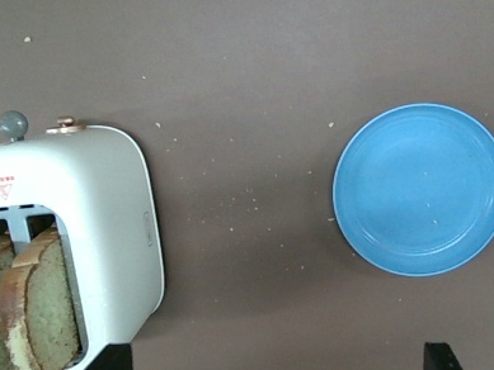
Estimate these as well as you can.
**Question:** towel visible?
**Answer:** nope

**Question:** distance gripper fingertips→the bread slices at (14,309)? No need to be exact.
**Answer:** 0.28m

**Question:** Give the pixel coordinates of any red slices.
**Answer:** I'd need a view that shows the red slices, and this one doesn't.

